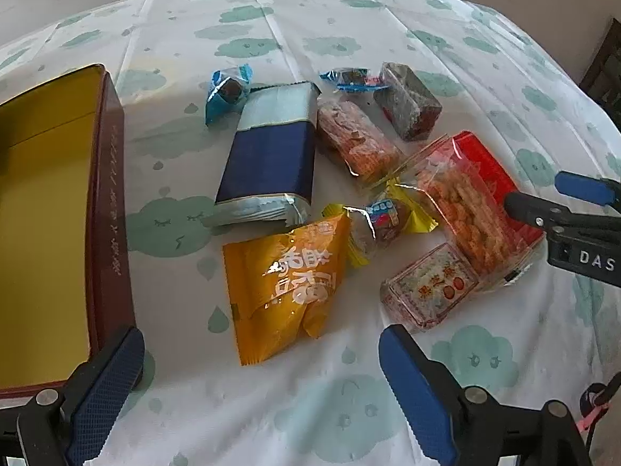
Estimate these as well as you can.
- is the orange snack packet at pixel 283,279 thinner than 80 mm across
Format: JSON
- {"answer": true}
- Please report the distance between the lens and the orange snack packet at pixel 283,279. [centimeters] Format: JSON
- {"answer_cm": 14.9}
